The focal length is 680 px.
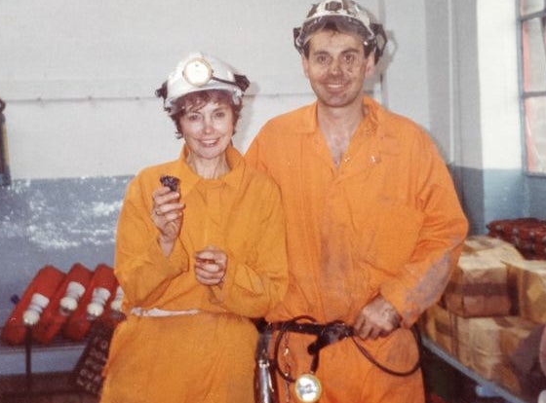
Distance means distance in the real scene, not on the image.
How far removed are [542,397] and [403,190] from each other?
104 centimetres

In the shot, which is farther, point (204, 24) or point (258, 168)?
point (204, 24)

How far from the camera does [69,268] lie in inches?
209

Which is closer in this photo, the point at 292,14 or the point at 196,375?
the point at 196,375

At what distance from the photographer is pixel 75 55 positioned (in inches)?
206

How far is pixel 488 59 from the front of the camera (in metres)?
4.50

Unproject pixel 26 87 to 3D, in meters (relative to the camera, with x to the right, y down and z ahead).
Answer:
(-1.86, -0.86, 5.18)

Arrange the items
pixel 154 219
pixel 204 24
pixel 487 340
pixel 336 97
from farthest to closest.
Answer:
pixel 204 24 → pixel 487 340 → pixel 336 97 → pixel 154 219

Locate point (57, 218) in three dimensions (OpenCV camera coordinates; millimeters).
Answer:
(-1651, 131, 5246)

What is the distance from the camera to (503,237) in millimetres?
3917

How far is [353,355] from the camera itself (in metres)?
2.57

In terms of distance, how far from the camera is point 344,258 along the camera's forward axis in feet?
8.47

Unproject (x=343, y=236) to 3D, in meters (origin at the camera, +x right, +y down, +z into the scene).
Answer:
(0.27, 0.13, 2.57)

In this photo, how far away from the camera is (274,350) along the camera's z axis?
259cm

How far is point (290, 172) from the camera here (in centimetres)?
264

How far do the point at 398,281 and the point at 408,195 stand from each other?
33 cm

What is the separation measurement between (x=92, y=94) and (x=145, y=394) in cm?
343

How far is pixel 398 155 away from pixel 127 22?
11.0 ft

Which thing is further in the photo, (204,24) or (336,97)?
(204,24)

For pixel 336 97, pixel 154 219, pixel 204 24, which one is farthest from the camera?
pixel 204 24

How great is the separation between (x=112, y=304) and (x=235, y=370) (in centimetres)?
223

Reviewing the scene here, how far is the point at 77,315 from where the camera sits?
4.37 metres

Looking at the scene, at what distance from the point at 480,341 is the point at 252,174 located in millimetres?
1522
